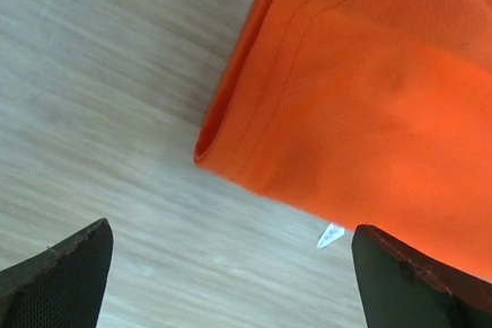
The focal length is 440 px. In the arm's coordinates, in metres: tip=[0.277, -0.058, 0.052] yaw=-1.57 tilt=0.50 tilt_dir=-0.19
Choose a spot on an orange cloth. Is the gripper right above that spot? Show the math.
Orange cloth: at (411, 91)
Where the gripper would land: (226, 185)
Error right in the picture: about 0.075 m
Error up in the picture: about 0.039 m
Picture right, in the arm's axes = (cos(yaw), sin(yaw)) = (cos(-1.57), sin(-1.57)) = (0.001, -1.000)
Picture up, in the arm's axes = (-sin(yaw), cos(yaw)) = (1.000, 0.001)
Move = error right * picture right + error up * picture up = 0.075 * (0.001, -1.000) + 0.039 * (1.000, 0.001) = (0.039, -0.075) m
New position = tip + move = (0.277, -0.058) + (0.039, -0.075) = (0.316, -0.133) m
Distance to move = sqrt(0.039^2 + (-0.075)^2) = 0.085 m
Lined up (within 0.02 m)? 0.085 >= 0.02, so no
